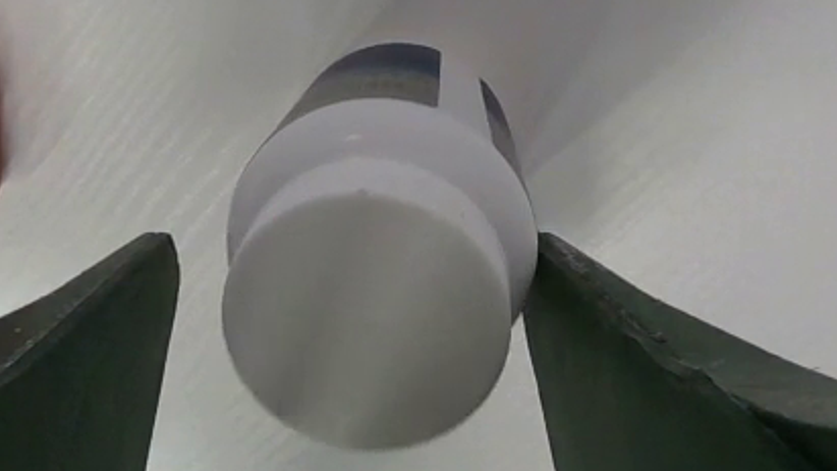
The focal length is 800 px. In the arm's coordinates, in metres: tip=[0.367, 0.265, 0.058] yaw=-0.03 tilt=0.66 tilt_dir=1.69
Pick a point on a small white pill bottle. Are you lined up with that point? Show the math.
Small white pill bottle: pixel (379, 215)
Going straight down, the gripper lands at: (344, 249)
Error right in the image ≈ 0.010 m
Error up in the image ≈ 0.020 m
Image right, in the arm's axes = (cos(yaw), sin(yaw)) = (cos(-0.03), sin(-0.03)) = (1.000, -0.030)
Image up, in the arm's axes = (-sin(yaw), cos(yaw)) = (0.030, 1.000)
Move = error right · image right + error up · image up = 0.010 · (1.000, -0.030) + 0.020 · (0.030, 1.000) = (0.011, 0.020) m
New position = tip + move = (0.367, 0.265) + (0.011, 0.020) = (0.378, 0.285) m
Length of the move = √(0.011² + 0.020²) = 0.023 m
Lined up (within 0.02 m)? 0.023 ≥ 0.02, so no
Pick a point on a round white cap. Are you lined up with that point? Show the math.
Round white cap: pixel (367, 288)
Going straight down, the gripper lands at: (344, 249)
Error right in the image ≈ 0.009 m
Error up in the image ≈ 0.010 m (measured in the arm's xy plane; from this camera angle, the point appears below the landing spot)
Image right, in the arm's axes = (cos(yaw), sin(yaw)) = (cos(-0.03), sin(-0.03)) = (1.000, -0.030)
Image up, in the arm's axes = (-sin(yaw), cos(yaw)) = (0.030, 1.000)
Move = error right · image right + error up · image up = 0.009 · (1.000, -0.030) + 0.010 · (0.030, 1.000) = (0.009, 0.010) m
New position = tip + move = (0.367, 0.265) + (0.009, 0.010) = (0.376, 0.275) m
Length of the move = √(0.009² + 0.010²) = 0.013 m
Lined up (within 0.02 m)? 0.013 < 0.02, so yes
